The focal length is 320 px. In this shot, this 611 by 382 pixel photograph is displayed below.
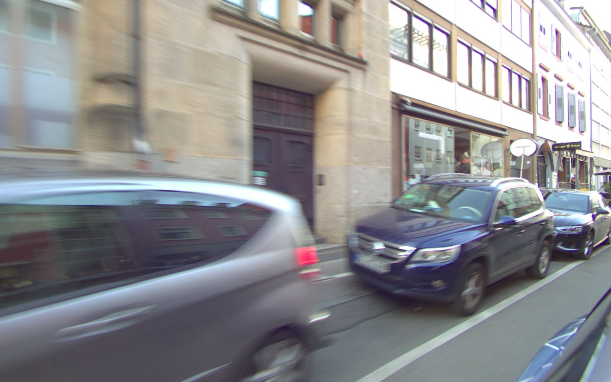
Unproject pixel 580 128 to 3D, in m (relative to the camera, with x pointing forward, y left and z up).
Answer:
(20.87, -18.42, 3.72)

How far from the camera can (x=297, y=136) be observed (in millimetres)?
7309

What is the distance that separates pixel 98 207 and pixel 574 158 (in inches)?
1084

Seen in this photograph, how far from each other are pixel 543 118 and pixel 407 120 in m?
11.1

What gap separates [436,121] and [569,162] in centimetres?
1560

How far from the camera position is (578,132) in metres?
20.6

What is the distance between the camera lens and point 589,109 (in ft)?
73.4

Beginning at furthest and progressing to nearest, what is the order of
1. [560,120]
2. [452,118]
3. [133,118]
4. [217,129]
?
[560,120], [452,118], [217,129], [133,118]

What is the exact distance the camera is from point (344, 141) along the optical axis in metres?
7.19

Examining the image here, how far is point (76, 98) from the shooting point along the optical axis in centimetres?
488

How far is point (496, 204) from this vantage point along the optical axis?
4359 mm

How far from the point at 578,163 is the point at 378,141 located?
2112cm

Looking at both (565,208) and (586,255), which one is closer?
(586,255)

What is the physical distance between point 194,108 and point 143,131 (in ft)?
2.76

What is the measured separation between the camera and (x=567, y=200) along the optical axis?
883 cm

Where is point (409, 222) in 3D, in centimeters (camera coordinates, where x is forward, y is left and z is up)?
(415, -142, -45)

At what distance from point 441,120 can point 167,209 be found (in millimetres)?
10367

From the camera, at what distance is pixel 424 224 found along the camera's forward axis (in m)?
4.08

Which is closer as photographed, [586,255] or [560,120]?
[586,255]

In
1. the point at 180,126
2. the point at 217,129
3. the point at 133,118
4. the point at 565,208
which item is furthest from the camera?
the point at 565,208

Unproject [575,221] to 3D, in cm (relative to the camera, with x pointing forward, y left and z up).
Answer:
(671, -583, -69)

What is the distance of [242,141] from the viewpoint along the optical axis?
5601 mm

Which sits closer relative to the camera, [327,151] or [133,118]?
[133,118]
